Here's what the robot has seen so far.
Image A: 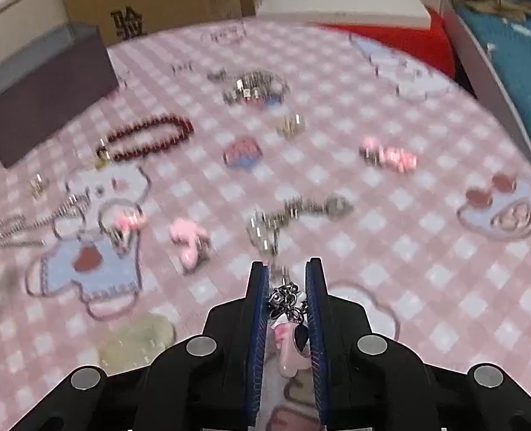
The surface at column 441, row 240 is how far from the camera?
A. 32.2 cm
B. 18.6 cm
B.
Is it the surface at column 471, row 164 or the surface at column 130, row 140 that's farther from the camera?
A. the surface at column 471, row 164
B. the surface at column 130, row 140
B.
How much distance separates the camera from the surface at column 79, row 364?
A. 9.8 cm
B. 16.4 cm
B.
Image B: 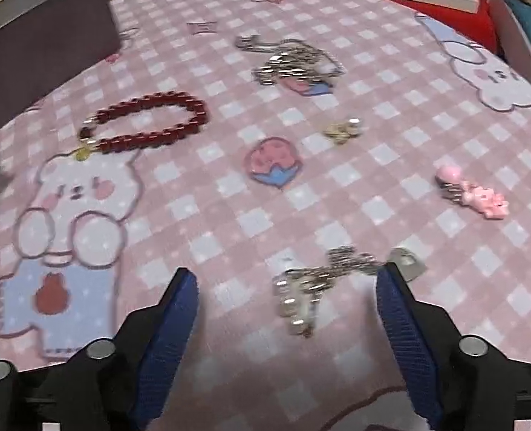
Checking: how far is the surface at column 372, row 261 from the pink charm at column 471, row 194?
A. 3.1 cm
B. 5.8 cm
B.
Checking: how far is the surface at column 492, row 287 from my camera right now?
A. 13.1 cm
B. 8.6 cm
A.
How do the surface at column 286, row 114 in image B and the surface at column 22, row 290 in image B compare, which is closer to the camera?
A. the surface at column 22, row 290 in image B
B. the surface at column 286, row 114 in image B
A.
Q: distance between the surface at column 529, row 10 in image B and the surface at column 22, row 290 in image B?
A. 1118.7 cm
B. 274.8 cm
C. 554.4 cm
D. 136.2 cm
D.
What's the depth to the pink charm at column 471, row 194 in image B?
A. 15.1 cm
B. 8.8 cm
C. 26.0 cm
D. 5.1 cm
A.
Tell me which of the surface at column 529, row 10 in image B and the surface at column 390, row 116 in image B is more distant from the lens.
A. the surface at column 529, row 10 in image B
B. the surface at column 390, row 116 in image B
A.
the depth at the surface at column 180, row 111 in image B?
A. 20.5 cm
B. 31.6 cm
A.
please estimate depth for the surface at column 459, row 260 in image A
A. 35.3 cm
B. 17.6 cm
B.
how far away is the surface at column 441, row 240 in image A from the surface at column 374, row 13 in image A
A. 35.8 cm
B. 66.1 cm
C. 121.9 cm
C.
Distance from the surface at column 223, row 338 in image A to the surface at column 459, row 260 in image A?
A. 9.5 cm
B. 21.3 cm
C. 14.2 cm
C.
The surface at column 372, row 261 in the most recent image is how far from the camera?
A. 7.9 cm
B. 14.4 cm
B.
